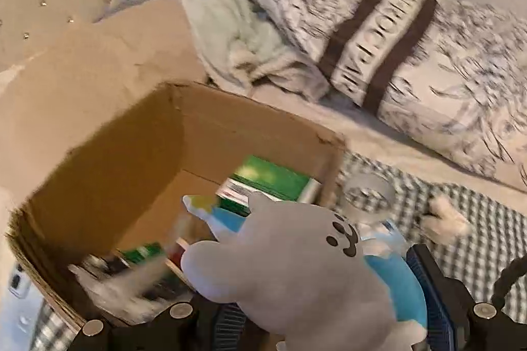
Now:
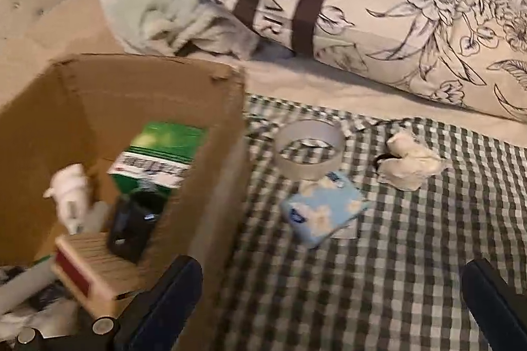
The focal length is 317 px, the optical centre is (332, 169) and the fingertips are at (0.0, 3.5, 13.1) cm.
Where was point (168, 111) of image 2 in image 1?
[267, 150]
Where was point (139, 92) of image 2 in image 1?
[243, 129]
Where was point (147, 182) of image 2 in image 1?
[254, 210]
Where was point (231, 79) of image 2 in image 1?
[336, 144]
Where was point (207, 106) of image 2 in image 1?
[307, 158]
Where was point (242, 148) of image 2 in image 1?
[331, 197]
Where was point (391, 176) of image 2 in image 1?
[429, 231]
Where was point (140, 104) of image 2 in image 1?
[240, 138]
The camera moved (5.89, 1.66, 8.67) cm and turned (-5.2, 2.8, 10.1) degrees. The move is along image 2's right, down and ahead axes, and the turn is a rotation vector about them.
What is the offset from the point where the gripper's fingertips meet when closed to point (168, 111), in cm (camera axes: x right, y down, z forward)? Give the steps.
In image 1: (267, 150)
Lens distortion: too large to triangulate
Depth by eye ≈ 26.4 cm
Right of the camera ≈ -15.3 cm
Down from the camera ≈ -5.4 cm
From the fingertips = (right, down, depth) - fingertips = (-15.3, -5.4, 26.4) - (0.0, 3.5, 13.1) = (-15.3, -8.9, 13.3) cm
Is that point where the fingertips would close? no
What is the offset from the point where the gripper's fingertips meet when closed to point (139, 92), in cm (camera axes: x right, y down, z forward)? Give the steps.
In image 1: (243, 129)
Lens distortion: too large to triangulate
Depth by eye ≈ 25.2 cm
Right of the camera ≈ -18.2 cm
Down from the camera ≈ -7.3 cm
From the fingertips = (right, down, depth) - fingertips = (-18.2, -7.3, 25.2) - (0.0, 3.5, 13.1) = (-18.2, -10.8, 12.1) cm
Is that point where the fingertips would close? no
